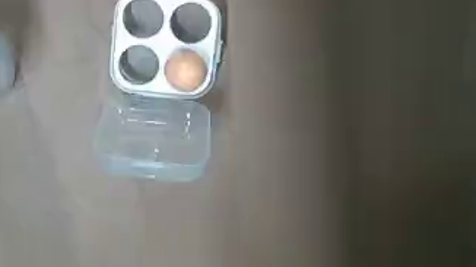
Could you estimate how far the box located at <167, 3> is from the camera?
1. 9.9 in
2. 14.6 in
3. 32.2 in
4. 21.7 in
4
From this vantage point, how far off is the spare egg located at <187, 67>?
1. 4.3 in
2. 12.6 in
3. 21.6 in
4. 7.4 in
3
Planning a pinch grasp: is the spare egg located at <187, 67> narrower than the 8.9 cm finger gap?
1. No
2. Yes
2
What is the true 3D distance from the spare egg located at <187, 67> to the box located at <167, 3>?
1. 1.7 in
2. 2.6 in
2
